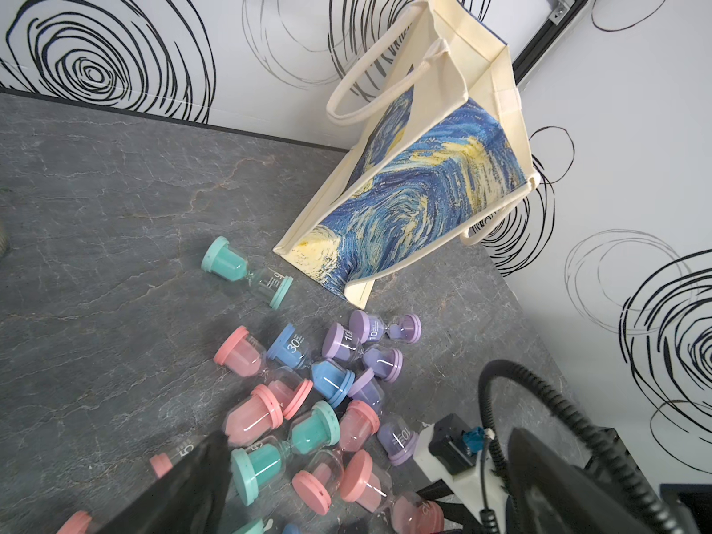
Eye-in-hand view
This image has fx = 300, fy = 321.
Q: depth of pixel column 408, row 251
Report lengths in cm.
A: 37
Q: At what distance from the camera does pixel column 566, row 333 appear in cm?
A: 67
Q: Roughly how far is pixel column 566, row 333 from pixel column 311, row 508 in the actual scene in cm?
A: 65
